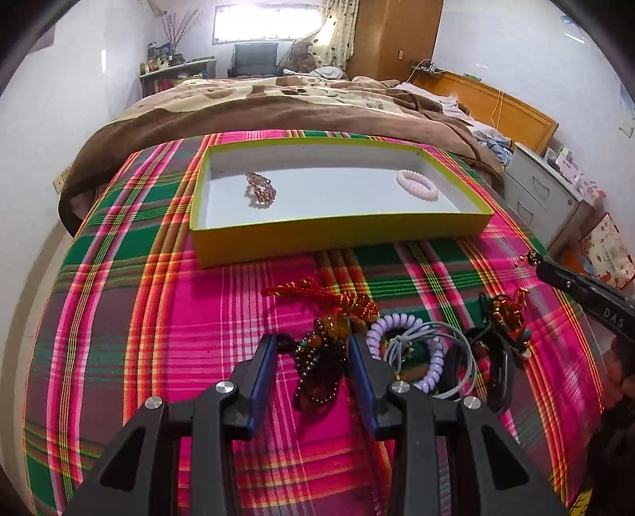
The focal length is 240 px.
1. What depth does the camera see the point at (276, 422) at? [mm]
Approximately 103 millimetres.
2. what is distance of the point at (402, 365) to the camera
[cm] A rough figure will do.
The point at (402, 365) sits about 13 centimetres away.
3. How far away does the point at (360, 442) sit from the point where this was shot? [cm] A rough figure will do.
Estimated at 10 centimetres.
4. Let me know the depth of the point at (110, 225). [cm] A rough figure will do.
It's 17 centimetres away.
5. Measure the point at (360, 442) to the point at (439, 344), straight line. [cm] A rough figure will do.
~7 centimetres
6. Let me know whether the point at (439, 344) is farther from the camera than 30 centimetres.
No
